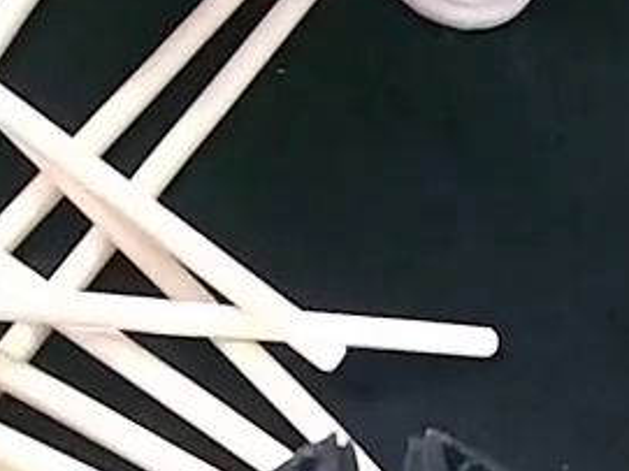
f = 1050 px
Depth estimate for the spot at x=365, y=409, please. A rough figure will do. Answer in a sentence.
It's about 19 cm away.
From the camera's point of view, how much farther is the spot at x=437, y=61 than the spot at x=45, y=156? A rough figure will do. Answer in a sentence.
The spot at x=437, y=61 is farther by 3 cm.
Which is closer to where the photo was taken from, the spot at x=588, y=56 or the spot at x=344, y=319? Answer in a sentence.
Pretty sure it's the spot at x=344, y=319.
